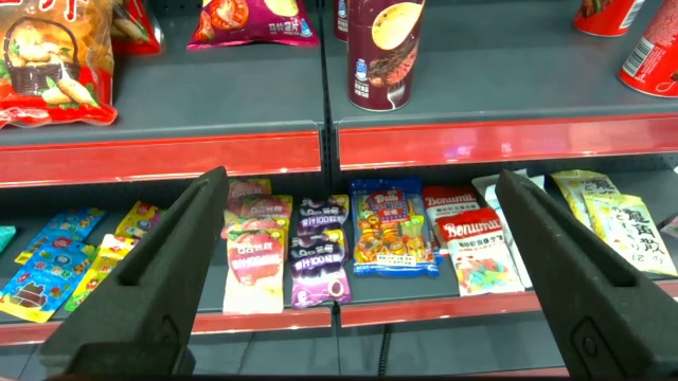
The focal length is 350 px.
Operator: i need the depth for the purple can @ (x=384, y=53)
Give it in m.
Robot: Maybe 0.308 m.
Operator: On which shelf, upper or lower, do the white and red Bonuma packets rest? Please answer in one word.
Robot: Lower
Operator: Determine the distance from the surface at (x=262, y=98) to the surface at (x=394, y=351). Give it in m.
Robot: Roughly 0.557 m.
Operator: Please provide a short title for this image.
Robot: Gripper Facing Stocked Store Shelves
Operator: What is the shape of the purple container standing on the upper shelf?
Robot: A tall cylinder
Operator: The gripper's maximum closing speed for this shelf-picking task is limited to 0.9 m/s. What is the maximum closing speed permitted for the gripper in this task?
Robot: The maximum permitted closing speed for the gripper is 0.9 m/s.
